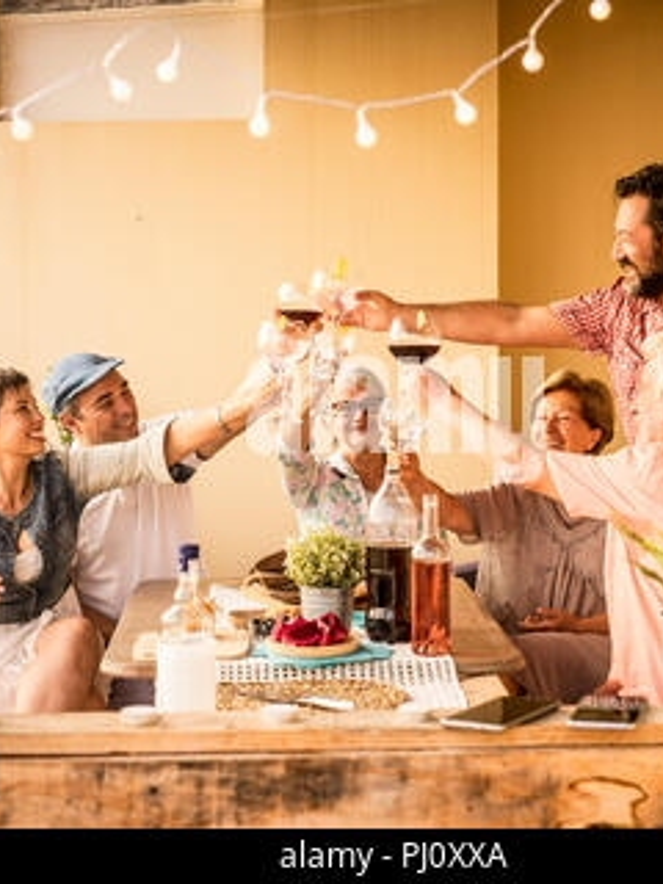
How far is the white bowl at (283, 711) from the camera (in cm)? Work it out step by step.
Edges: (259, 709), (300, 709)
Real span ≈ 5.0 cm
Apparent span = 300 − 259 = 41 px
Focal length ≈ 1230 px
Distance = focal length × real span ÷ apparent span = 1230 × 5.0 ÷ 41 = 150.0 cm
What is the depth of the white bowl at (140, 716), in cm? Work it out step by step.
Edges: (120, 716), (161, 716)
Real span ≈ 5.1 cm
Apparent span = 161 − 120 = 41 px
Distance = focal length × real span ÷ apparent span = 1230 × 5.1 ÷ 41 = 153.0 cm
